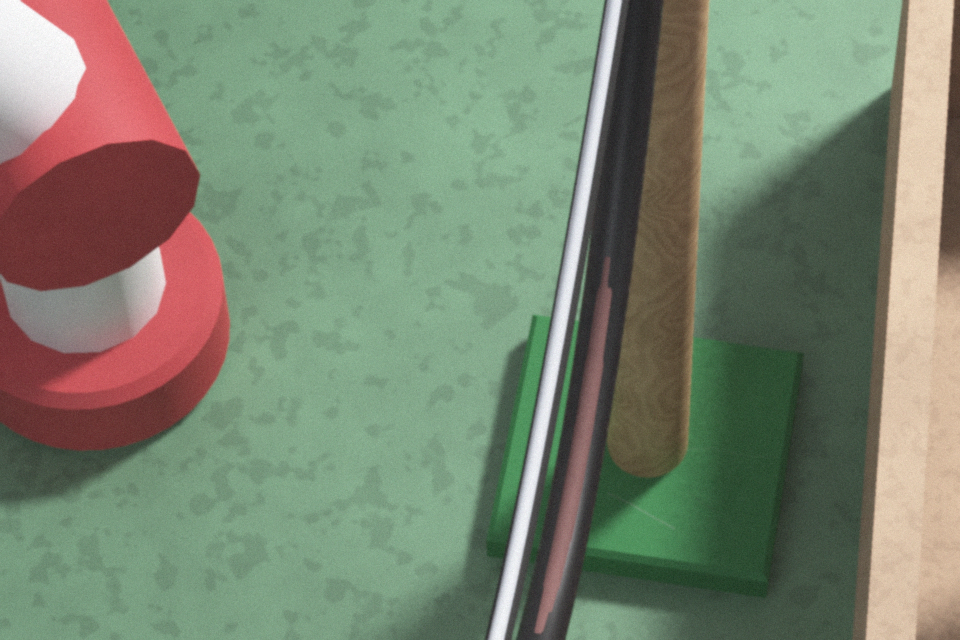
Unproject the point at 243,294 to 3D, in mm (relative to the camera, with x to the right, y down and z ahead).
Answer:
(-81, -9, 1214)

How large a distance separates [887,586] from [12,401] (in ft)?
1.027

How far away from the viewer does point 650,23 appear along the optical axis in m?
0.891

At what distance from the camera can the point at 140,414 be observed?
3.827 feet

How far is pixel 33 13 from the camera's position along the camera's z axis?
3.464 feet

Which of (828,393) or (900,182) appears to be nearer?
(900,182)

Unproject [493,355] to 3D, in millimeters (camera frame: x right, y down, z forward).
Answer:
(5, 12, 1198)

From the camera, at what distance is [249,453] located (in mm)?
1181

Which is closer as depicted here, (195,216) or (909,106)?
(909,106)

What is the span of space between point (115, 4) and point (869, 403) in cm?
31.4

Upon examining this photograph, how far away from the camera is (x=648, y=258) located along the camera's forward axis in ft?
3.422

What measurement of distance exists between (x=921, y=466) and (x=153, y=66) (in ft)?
1.191

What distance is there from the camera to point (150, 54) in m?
1.269

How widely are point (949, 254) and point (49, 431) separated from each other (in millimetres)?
312

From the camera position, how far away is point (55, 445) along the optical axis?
117.8cm

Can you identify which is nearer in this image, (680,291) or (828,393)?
(680,291)

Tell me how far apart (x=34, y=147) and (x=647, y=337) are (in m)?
0.194

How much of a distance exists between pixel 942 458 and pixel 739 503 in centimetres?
7.3

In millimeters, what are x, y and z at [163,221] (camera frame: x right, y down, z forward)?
(-98, -31, 1098)

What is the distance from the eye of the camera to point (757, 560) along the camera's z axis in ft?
3.733

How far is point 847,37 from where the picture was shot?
126.5 cm
